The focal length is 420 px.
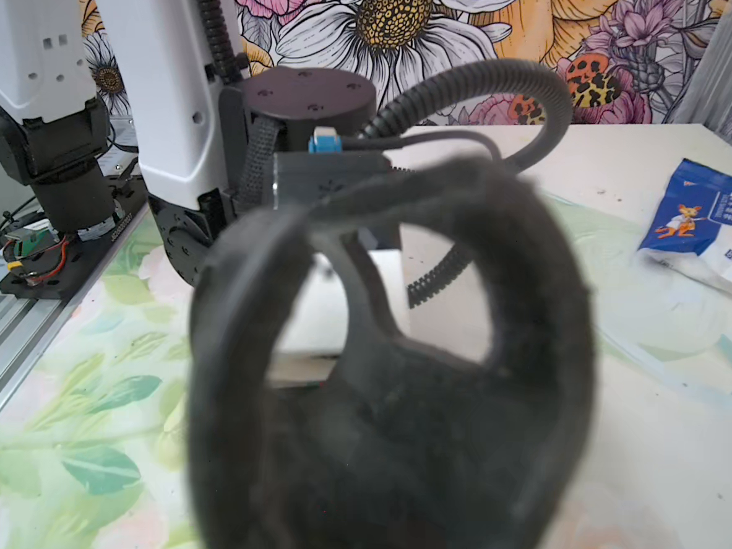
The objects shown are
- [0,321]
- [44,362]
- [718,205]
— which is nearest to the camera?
[44,362]

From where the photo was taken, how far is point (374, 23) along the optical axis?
0.569 meters

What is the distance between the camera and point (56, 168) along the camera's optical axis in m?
0.343

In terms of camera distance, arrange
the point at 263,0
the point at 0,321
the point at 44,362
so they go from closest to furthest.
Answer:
the point at 44,362 → the point at 0,321 → the point at 263,0

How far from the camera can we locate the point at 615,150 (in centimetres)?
55.0

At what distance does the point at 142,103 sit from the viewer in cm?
20.4

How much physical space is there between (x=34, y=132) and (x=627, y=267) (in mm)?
509

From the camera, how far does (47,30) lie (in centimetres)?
27.1

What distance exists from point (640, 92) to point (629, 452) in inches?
21.47

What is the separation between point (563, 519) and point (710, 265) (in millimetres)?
241

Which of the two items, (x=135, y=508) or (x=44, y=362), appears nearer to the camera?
(x=135, y=508)

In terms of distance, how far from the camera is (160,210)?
0.790 ft

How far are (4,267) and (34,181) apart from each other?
0.095 metres

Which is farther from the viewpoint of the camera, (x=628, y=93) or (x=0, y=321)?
(x=628, y=93)

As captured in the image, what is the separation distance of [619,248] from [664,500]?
226 mm

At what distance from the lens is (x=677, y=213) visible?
1.289ft

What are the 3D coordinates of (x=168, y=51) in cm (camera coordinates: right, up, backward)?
(-9.2, 9.5, -18.5)

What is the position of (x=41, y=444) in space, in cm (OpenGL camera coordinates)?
(-21.0, -10.2, -25.2)

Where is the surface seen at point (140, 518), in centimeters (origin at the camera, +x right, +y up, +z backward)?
(-12.8, -12.8, -22.4)

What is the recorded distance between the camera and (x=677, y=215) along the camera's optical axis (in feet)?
1.282

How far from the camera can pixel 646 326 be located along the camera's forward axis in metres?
0.336

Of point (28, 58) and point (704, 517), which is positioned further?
point (28, 58)

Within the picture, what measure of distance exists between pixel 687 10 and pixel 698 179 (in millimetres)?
282
